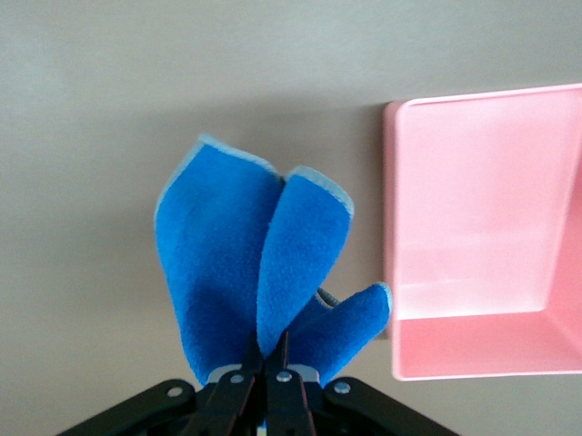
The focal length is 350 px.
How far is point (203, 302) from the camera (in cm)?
14.9
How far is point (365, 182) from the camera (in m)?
0.431
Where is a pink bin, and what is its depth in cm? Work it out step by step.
Pixel: (473, 228)
Endpoints: (482, 94), (482, 376)
Span in pixels = 376 − 94 = 282 px
Physical span ≈ 32.7 cm
Depth = focal length × physical span ÷ span in pixels = 350 × 32.7 ÷ 282 = 40.6 cm
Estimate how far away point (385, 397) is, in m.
0.105
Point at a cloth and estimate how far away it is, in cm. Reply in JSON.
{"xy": [236, 263], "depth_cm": 15.9}
